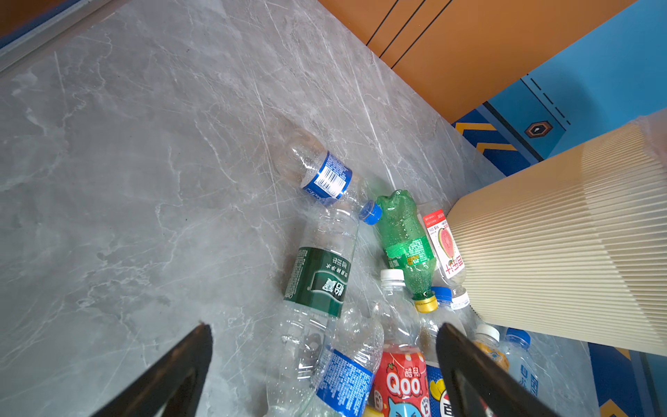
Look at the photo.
How far is the green bottle from me, looking through this camera? Reply in plain English. -> The depth is 32.0 centimeters.
How far is the dark green label at pixel (x=320, y=272) from me, looking through this camera? Reply in plain English. -> The depth is 23.7 centimeters.
How far is the yellow cap at pixel (x=427, y=306) from me, looking through this camera? Reply in plain English. -> The depth is 31.8 centimeters.
How far is the cream slatted bin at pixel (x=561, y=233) from me, looking through this camera? Reply in plain English. -> The depth is 27.5 centimeters.
You're trying to reach the yellow cap at pixel (x=427, y=306). Move left or right? Reply in plain English. -> The answer is right.
